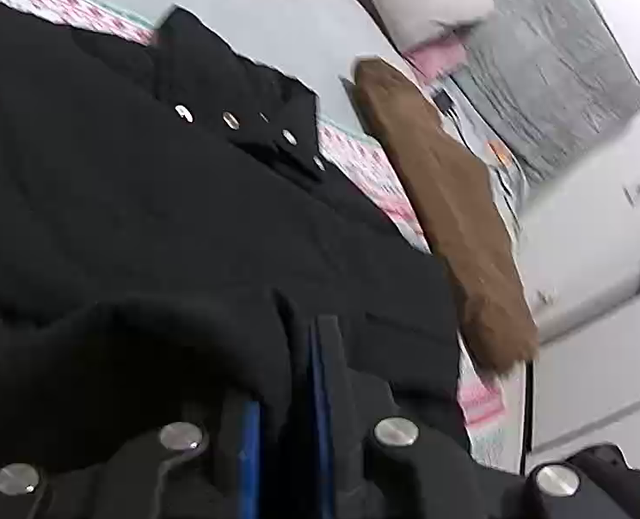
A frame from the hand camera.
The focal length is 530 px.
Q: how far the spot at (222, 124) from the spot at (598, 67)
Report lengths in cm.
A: 166.9
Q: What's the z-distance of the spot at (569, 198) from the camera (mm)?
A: 1838
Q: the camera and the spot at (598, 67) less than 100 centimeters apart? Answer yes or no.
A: No.
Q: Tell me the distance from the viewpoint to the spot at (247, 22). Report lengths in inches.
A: 27.0
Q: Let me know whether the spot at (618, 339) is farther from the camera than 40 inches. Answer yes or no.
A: Yes.
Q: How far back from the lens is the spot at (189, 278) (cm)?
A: 30.7
